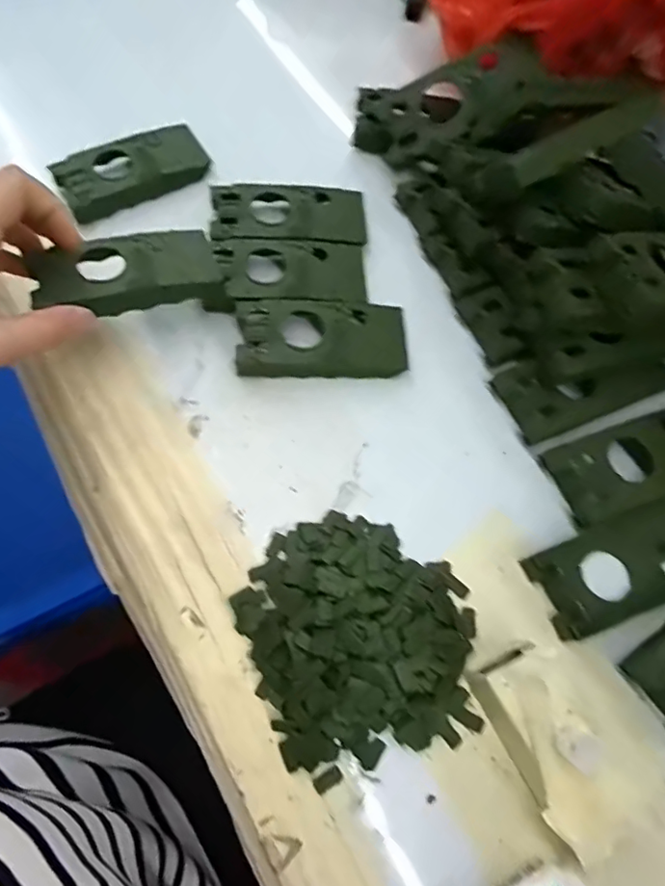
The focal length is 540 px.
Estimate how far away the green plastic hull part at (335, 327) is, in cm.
33.2
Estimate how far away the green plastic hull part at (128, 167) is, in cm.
37.5
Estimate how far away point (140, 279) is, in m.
0.305
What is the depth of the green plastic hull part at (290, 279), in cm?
34.7
